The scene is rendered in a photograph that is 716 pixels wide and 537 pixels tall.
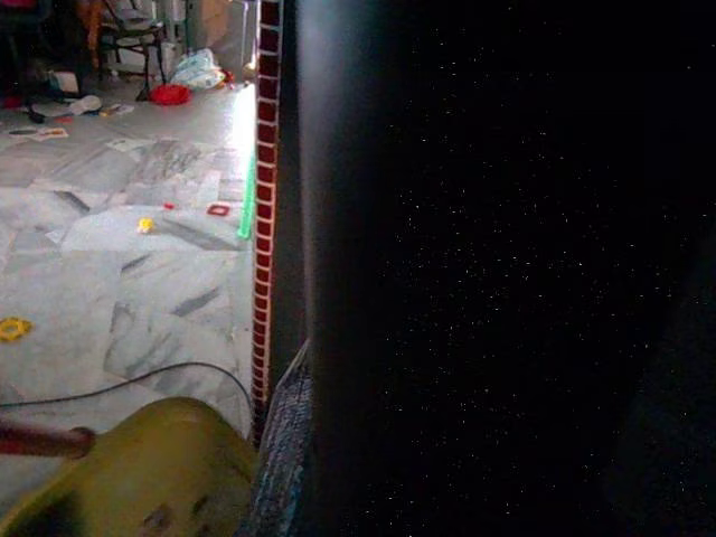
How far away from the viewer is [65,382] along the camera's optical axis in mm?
984

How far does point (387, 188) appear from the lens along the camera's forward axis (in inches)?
2.96

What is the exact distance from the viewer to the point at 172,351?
1085 millimetres

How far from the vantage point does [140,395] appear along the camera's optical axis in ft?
3.204

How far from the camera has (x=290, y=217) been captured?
409 mm

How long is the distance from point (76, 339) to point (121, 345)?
10.7cm

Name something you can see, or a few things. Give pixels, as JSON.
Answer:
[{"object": "pan", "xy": [134, 470]}]

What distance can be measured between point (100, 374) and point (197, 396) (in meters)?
0.228

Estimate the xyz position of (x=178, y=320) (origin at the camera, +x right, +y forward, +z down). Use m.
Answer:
(-0.462, 1.171, 0.144)

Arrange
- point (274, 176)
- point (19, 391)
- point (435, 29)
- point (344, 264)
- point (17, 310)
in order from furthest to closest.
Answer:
point (17, 310), point (19, 391), point (274, 176), point (344, 264), point (435, 29)

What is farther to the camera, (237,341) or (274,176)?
(237,341)

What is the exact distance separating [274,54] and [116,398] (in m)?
0.887

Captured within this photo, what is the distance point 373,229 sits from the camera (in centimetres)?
8.0

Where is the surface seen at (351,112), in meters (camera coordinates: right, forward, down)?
(-0.001, 0.069, -0.023)

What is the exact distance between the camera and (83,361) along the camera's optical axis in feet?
3.391

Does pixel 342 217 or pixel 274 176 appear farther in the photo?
pixel 274 176

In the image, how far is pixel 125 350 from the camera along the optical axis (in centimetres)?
107.3

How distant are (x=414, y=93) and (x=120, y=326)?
1240 mm
